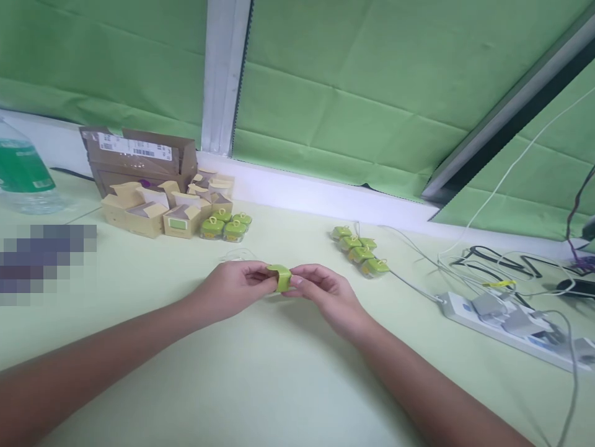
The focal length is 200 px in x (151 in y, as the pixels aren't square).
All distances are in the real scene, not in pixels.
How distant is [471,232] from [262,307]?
2.843 ft

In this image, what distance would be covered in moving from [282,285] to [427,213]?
0.705 metres

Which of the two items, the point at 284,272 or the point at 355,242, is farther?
the point at 355,242

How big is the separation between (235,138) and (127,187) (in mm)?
367

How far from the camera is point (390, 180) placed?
727 mm

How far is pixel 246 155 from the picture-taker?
0.615 metres

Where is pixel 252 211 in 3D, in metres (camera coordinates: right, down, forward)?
(-0.137, -0.047, 0.591)

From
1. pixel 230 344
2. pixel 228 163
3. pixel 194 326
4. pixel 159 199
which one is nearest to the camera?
pixel 194 326

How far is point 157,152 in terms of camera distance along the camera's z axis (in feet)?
1.260

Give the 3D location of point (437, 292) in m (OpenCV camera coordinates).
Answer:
(0.322, 0.211, 0.473)

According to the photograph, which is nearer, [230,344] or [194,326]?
[194,326]

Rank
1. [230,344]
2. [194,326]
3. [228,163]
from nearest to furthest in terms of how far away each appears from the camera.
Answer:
[194,326], [230,344], [228,163]

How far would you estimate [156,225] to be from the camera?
0.380 meters

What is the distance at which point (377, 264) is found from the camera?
1.458 ft

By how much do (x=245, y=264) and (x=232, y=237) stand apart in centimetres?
18.6

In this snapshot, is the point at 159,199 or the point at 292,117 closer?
the point at 159,199

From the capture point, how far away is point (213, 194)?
0.478m

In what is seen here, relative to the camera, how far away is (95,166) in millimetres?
390

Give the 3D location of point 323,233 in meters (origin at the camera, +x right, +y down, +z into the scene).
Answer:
(0.075, 0.041, 0.591)

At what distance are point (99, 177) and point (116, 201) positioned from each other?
126 millimetres

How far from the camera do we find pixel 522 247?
0.840 metres

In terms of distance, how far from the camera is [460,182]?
2.370 feet

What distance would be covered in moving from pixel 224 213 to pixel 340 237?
312 millimetres
